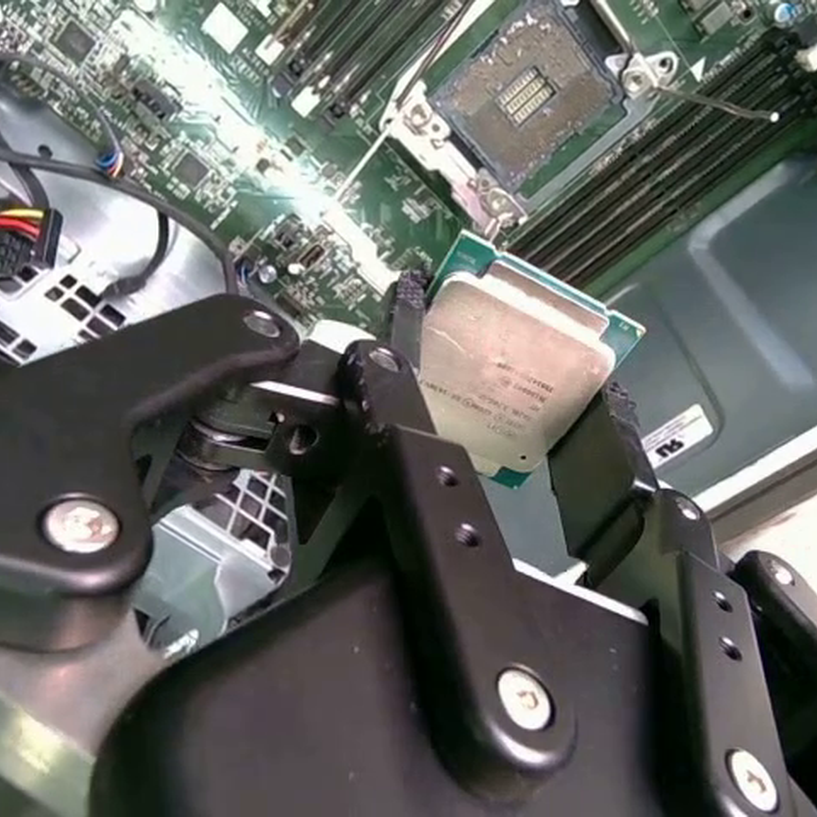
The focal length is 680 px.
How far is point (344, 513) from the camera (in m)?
0.097
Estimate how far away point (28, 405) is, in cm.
7.0
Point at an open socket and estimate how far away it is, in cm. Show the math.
Location: (526, 94)
Endpoints: (463, 37), (581, 167)
Size in pixels = √((581 − 463)² + (167 − 37)²) = 176 px
Actual size ≈ 6.8 cm
Distance from the camera = focal length × actual size / size in pixels = 680 × 6.8 / 176 = 26.3 cm
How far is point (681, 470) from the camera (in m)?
0.211
